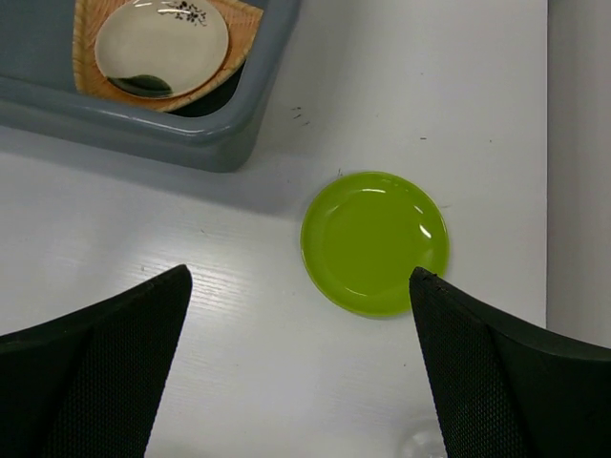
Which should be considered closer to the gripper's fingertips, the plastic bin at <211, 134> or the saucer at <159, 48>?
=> the plastic bin
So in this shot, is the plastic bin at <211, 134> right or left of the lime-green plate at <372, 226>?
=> left
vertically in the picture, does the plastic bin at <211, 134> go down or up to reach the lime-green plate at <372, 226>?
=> down
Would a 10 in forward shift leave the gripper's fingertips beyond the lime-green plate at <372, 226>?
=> yes
